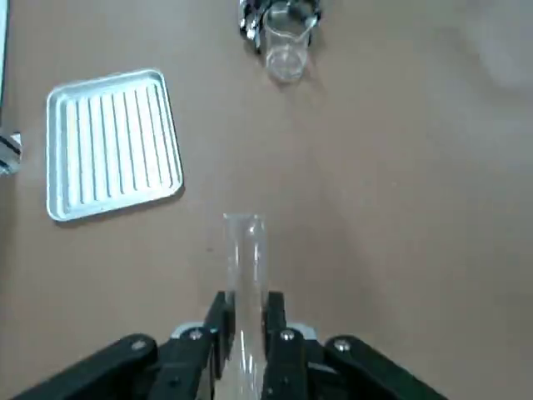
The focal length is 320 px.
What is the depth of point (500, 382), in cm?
39.3
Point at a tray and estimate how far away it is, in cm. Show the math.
Position in the image: (114, 143)
Edges: (45, 156), (175, 131)
Size in the image = √((175 − 45)² + (156 − 131)²) = 132 px
Real size ≈ 20.4 cm
Depth = focal length × real size / size in the image = 320 × 20.4 / 132 = 49.5 cm
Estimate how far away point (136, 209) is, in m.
0.48
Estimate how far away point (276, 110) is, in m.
0.55
